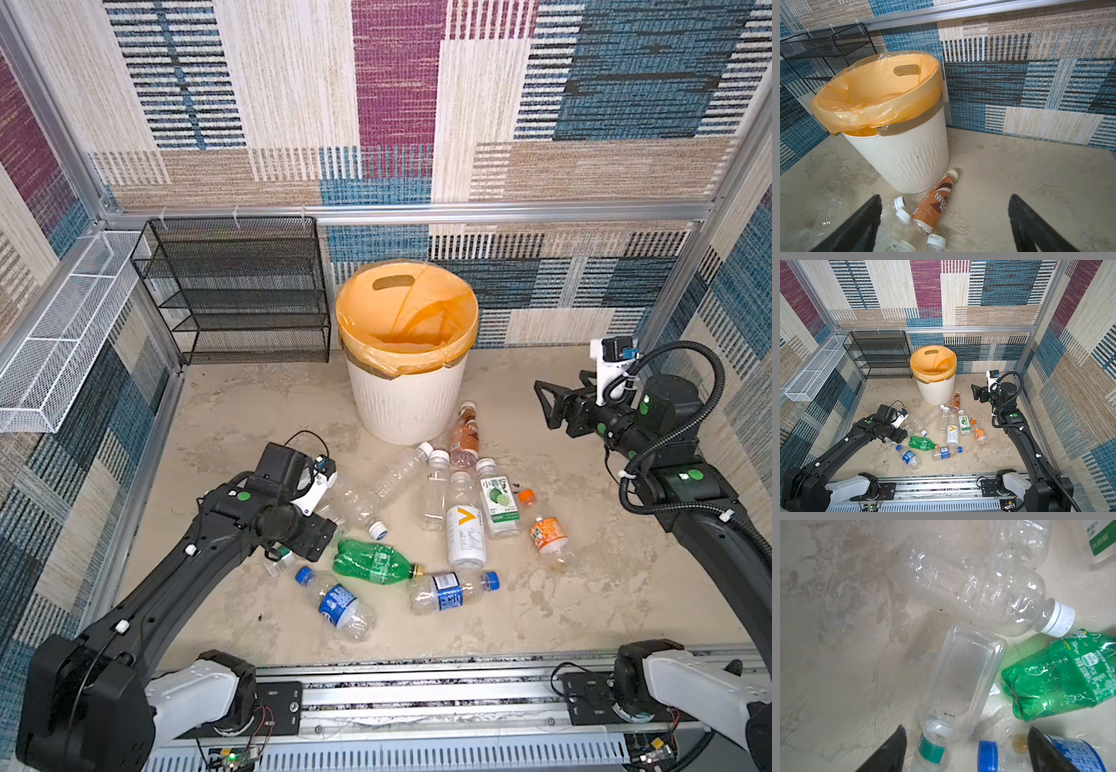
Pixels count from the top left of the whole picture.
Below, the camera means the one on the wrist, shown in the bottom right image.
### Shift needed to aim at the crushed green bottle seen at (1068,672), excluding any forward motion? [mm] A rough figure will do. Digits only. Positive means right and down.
[101, -3]

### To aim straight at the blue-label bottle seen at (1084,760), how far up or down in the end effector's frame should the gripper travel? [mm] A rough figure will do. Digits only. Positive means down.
59

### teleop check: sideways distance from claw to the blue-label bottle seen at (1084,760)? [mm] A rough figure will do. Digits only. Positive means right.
110

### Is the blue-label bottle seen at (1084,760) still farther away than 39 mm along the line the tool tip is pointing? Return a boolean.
false

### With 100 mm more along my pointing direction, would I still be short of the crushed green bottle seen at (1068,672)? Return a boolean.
false

